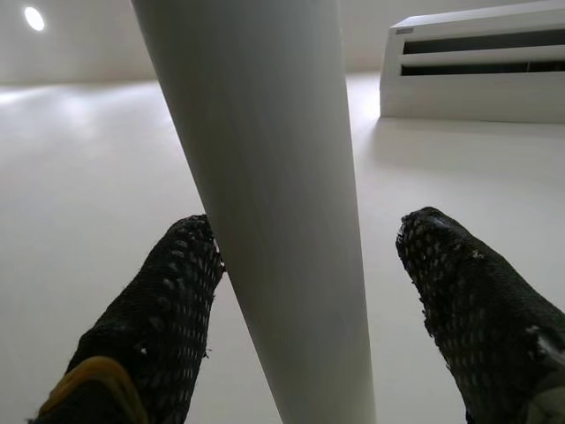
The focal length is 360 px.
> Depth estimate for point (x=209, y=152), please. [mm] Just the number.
64
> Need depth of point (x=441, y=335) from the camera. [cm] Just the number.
7.4
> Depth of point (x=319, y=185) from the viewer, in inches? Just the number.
2.7
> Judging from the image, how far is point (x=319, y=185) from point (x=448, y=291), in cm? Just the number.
3.5
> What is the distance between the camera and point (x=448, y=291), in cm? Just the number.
7.4
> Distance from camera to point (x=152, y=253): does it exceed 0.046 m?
Yes.
